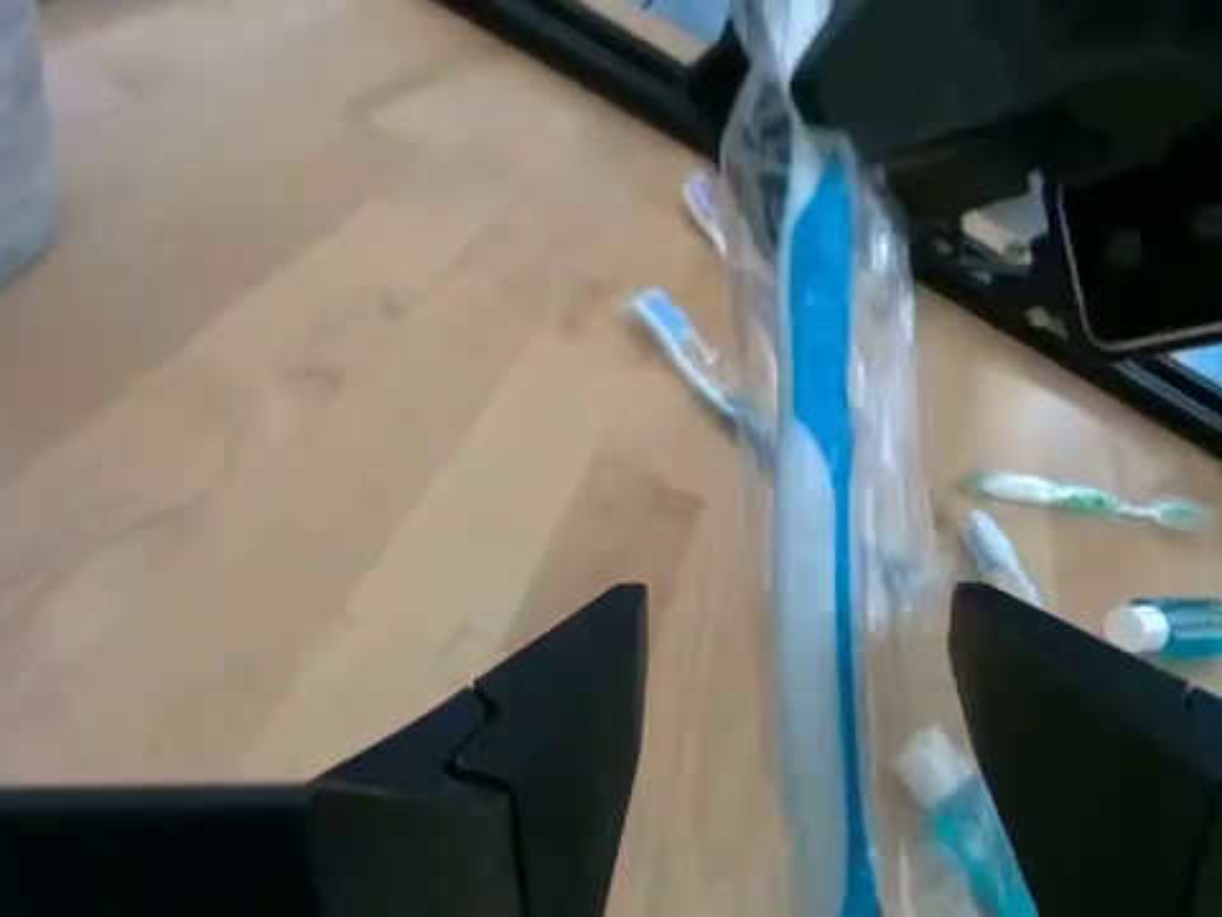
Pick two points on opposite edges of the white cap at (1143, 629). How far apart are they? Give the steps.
Physical size ~ 3.0 cm
Endpoints: (1103, 629), (1169, 629)
Size in pixels = 1169 - 1103 = 66 px
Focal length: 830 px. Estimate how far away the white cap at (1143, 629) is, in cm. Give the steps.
Depth = focal length * physical size / size in pixels = 830 * 3.0 / 66 = 37.7 cm
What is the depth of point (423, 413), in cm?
30.1
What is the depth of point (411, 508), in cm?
27.5
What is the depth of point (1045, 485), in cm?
45.8
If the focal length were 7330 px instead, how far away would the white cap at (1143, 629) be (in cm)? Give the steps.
Depth = focal length * physical size / size in pixels = 7330 * 3.0 / 66 = 333.2 cm
